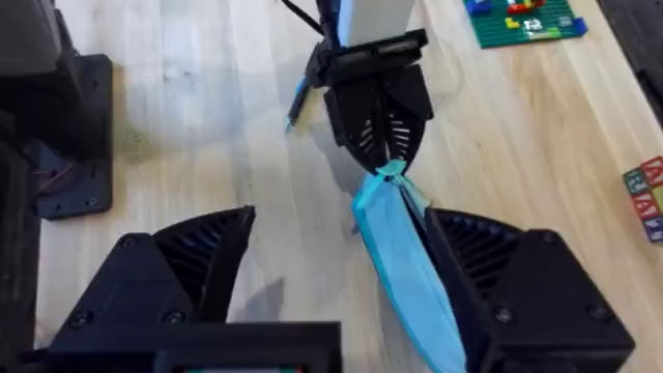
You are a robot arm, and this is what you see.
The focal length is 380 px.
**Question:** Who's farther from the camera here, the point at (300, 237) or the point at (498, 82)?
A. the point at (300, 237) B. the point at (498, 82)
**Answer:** B

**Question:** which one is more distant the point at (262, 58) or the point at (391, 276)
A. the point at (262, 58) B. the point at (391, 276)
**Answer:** A

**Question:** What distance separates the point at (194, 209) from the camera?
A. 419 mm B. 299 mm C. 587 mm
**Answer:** A

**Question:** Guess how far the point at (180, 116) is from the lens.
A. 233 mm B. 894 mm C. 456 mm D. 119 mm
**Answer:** C

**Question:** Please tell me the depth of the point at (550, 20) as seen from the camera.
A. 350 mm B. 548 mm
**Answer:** B

